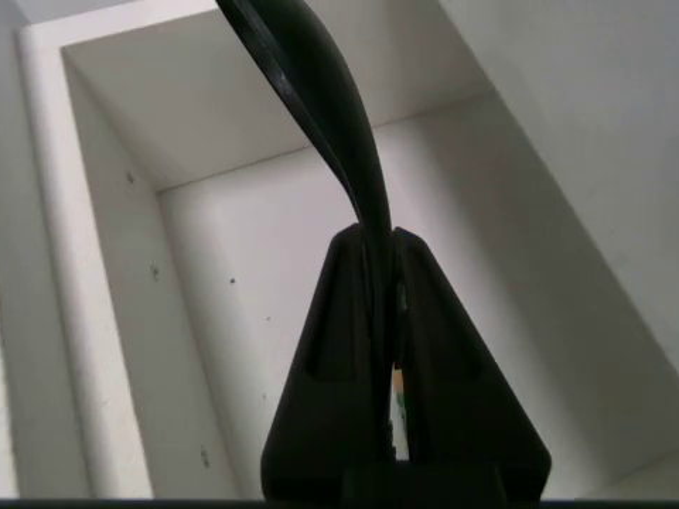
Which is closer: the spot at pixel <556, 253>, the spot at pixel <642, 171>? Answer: the spot at pixel <642, 171>
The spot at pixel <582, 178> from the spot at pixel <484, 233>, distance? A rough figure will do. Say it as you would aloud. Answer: twenty centimetres
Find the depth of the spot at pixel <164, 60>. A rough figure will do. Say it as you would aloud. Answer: twenty-four centimetres
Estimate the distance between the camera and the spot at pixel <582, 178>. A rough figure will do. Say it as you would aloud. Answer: fourteen centimetres
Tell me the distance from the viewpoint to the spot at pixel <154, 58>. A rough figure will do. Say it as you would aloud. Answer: twenty-four centimetres
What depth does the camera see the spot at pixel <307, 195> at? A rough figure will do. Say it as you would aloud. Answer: thirty-four centimetres
